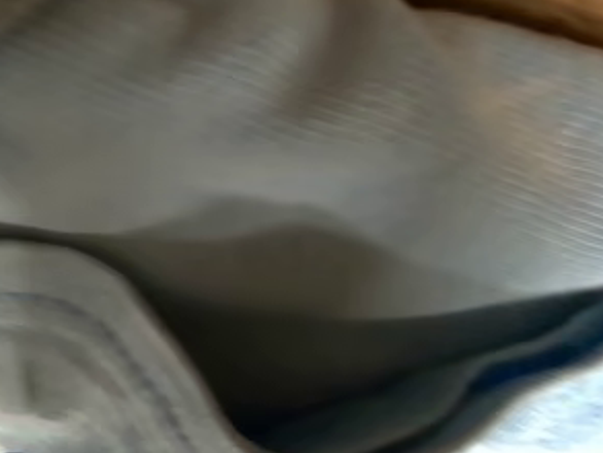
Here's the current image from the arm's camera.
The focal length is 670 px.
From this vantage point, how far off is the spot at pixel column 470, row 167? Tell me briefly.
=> It's about 81 mm away.
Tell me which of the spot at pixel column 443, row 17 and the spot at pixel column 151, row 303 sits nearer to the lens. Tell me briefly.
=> The spot at pixel column 443, row 17 is closer to the camera.
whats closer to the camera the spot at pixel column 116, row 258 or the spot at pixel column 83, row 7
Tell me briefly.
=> the spot at pixel column 83, row 7
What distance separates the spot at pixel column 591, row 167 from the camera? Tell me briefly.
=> The depth is 83 mm.
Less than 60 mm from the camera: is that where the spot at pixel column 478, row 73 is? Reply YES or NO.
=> NO
